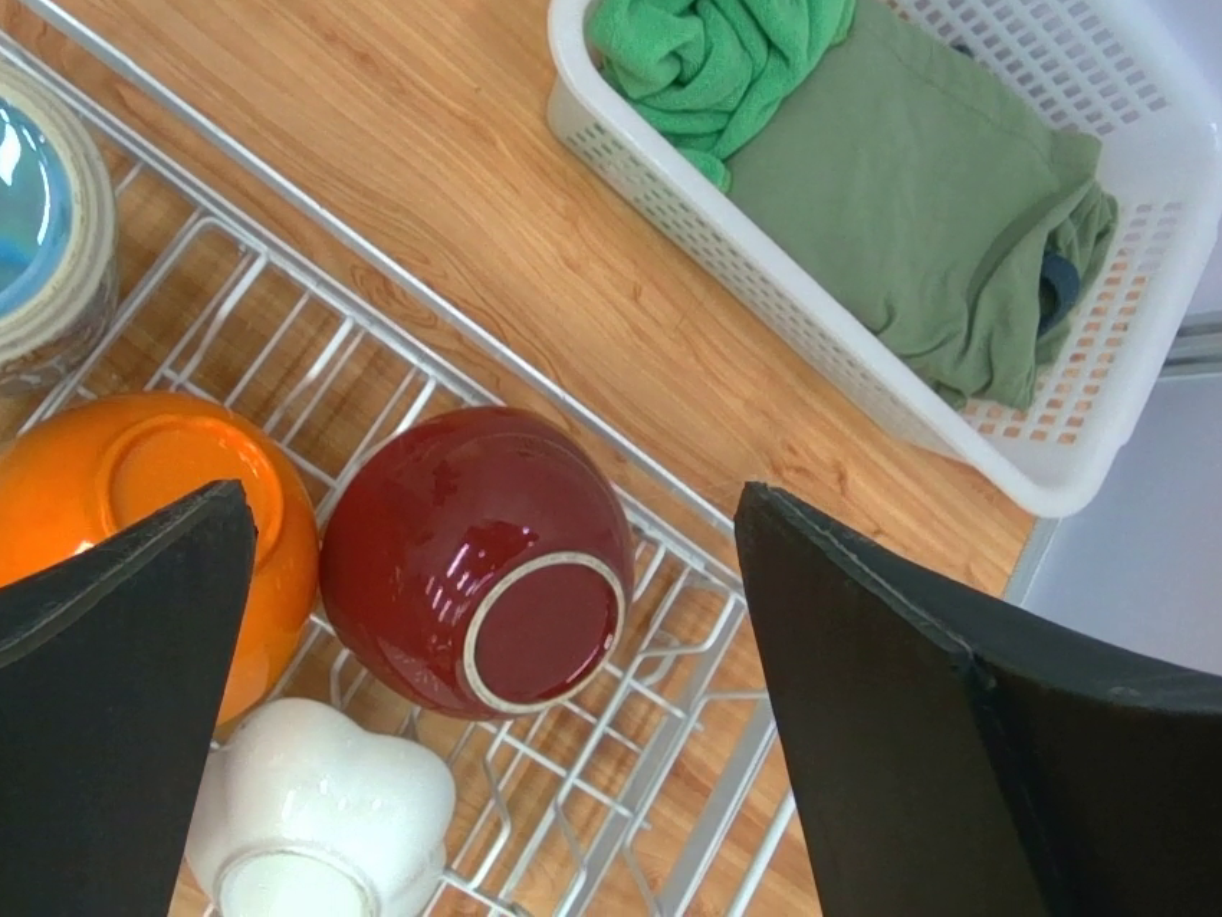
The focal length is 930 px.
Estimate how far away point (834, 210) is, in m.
0.47
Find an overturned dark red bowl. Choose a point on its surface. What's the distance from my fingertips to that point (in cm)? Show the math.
Where the fingertips would meet: pixel (496, 503), depth ≈ 14.9 cm
Overturned dark red bowl: pixel (476, 552), depth ≈ 29.6 cm
Forward = object depth − fingertip depth = 29.6 − 14.9 = 14.7 cm
Right of the fingertips ≈ -0.7 cm
Down from the fingertips ≈ 3.3 cm
Distance = √(forward² + right² + down²) = √(14.7² + (-0.7)² + 3.3²) = 15.1 cm
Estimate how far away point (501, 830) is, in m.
0.43
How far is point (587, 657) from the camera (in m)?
0.31
